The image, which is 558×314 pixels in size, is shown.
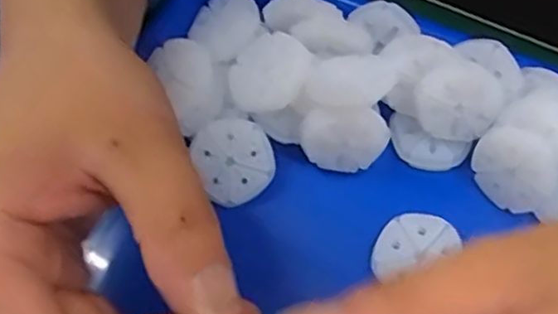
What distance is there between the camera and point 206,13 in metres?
0.331

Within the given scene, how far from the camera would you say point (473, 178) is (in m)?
0.286

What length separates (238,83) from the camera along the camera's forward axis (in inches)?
11.65

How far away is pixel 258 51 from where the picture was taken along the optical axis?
30.2cm

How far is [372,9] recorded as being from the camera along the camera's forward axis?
30.5cm

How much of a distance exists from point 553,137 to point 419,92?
0.059 m

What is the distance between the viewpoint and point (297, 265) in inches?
11.68

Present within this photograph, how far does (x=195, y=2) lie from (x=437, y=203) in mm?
154

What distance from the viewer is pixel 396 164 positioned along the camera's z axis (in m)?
0.301

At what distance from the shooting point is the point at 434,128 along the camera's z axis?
289 millimetres

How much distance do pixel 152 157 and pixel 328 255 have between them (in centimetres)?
13.0

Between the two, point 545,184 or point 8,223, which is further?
point 545,184

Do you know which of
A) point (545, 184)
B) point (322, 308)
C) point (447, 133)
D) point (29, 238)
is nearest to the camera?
point (322, 308)

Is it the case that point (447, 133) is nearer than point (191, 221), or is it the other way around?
point (191, 221)

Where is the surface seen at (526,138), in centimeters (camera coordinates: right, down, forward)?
(10.2, -0.8, 26.2)

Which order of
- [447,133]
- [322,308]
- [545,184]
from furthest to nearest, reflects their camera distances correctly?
[447,133]
[545,184]
[322,308]

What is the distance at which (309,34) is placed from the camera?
301 mm

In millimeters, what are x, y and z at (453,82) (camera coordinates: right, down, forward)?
(75, -32, 277)

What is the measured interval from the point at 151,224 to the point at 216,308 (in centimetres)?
3.0

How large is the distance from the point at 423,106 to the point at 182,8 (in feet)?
0.431

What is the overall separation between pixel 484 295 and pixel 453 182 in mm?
134

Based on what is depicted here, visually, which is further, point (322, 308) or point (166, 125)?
point (166, 125)

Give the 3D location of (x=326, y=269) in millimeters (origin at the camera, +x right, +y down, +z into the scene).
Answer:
(22, 51, 297)
